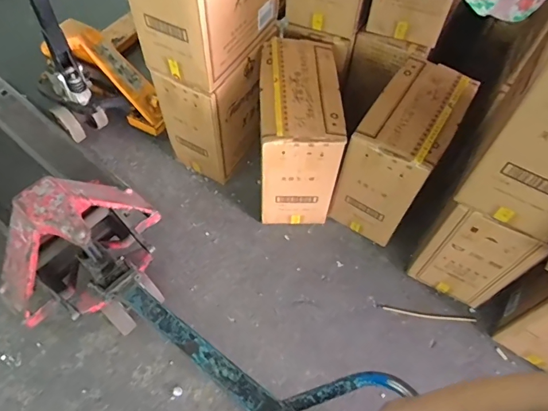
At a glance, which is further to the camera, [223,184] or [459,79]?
[223,184]

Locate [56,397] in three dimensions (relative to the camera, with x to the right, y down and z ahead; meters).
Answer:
(-0.701, 0.619, 1.315)

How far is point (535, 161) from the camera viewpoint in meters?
0.919

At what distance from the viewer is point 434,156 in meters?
1.252

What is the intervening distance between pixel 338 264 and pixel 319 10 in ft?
3.118

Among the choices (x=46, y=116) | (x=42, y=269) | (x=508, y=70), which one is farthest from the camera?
(x=46, y=116)

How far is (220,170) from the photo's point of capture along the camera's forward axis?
67.78 inches

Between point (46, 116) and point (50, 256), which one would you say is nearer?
point (50, 256)

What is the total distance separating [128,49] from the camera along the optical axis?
1886 mm

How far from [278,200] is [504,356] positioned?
0.976m

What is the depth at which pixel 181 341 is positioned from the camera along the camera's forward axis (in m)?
0.906

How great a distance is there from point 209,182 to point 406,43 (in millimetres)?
966

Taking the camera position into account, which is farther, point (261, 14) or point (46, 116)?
point (46, 116)

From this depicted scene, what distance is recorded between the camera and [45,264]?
1.336 meters

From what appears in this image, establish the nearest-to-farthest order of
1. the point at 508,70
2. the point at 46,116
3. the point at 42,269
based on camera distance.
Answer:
the point at 42,269, the point at 508,70, the point at 46,116

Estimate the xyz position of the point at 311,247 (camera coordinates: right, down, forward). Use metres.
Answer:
(0.151, 0.171, 1.654)

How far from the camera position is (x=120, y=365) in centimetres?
137.5

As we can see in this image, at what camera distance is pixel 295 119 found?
126.9 cm

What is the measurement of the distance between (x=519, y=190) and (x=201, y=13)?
94.2 cm

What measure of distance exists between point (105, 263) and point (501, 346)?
137.3 cm

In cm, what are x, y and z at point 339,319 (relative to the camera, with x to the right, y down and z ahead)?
(23.8, 41.6, 148.9)

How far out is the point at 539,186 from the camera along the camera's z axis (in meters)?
0.961

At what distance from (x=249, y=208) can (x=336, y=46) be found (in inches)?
31.58
